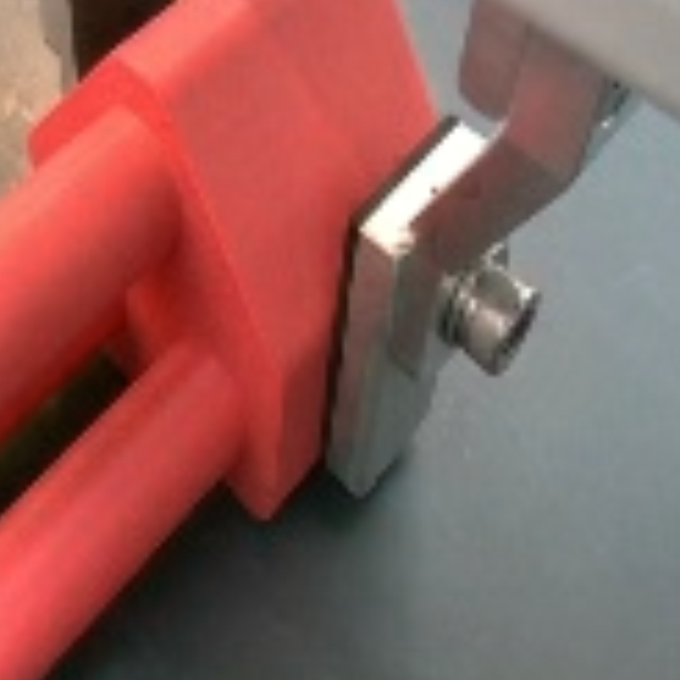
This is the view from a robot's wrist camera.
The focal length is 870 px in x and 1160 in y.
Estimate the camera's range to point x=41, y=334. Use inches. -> 4.2 in.
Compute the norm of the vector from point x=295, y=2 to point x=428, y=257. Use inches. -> 1.3 in.
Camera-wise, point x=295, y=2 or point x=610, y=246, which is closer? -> Point x=295, y=2.
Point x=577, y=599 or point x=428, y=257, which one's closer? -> Point x=428, y=257.
